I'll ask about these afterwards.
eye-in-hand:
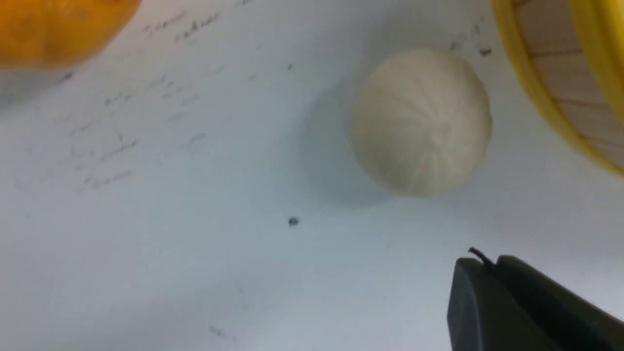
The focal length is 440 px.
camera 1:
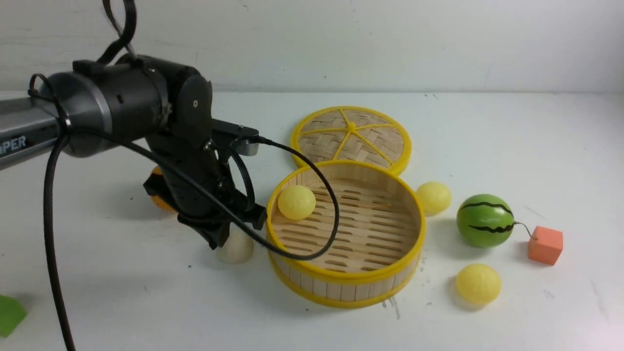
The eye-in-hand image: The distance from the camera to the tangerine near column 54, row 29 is thirteen centimetres.
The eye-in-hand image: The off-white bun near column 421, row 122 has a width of five centimetres.
